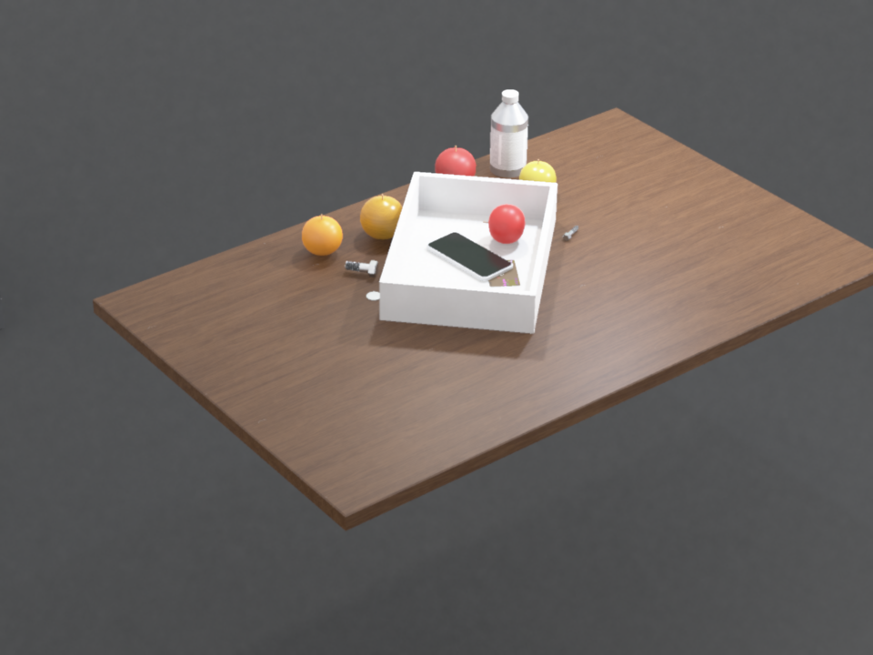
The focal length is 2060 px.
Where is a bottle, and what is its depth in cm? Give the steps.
Position in the image: (508, 136)
Edge pixels: (507, 177), (510, 90)
Apparent size = √((510 - 507)² + (177 - 90)²) = 87 px
True size ≈ 16.6 cm
Distance = focal length × true size / apparent size = 2060 × 16.6 / 87 = 393.1 cm
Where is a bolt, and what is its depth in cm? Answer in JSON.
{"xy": [364, 267], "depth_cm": 355.9}
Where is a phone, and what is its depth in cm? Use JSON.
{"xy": [469, 256], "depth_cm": 360.5}
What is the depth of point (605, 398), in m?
3.28
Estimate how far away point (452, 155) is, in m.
3.80
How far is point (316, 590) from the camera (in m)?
4.17
